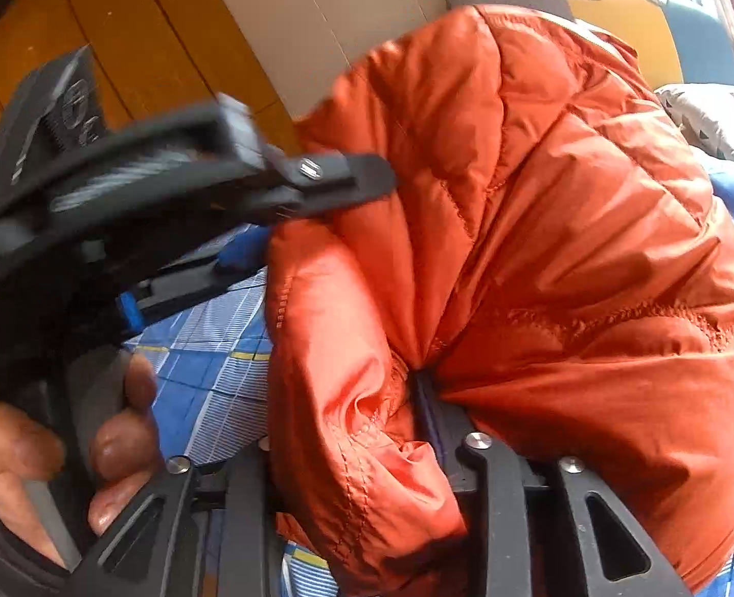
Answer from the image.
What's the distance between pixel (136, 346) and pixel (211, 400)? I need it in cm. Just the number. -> 32.4
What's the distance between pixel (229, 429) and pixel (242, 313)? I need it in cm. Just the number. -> 17.2
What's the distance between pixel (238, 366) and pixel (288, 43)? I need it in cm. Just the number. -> 140.5
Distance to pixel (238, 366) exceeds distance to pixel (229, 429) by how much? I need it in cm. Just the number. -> 6.0
